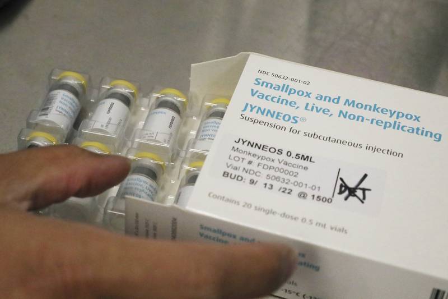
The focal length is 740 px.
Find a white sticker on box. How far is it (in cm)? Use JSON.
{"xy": [299, 175], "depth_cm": 28.1}
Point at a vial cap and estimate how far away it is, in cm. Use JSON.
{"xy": [151, 157], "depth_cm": 31.9}
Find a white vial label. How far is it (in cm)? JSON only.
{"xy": [60, 109], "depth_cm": 33.8}
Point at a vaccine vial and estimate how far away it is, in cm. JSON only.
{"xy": [60, 106], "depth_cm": 33.8}
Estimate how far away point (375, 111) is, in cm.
29.9
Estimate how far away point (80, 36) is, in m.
0.421
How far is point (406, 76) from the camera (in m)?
0.412
